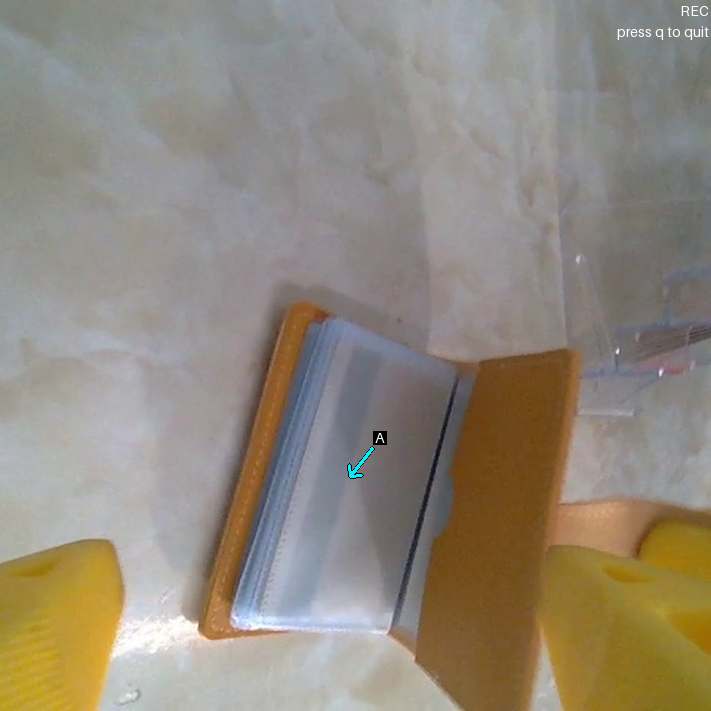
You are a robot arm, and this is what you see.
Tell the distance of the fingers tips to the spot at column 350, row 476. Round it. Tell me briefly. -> 0.09 m.
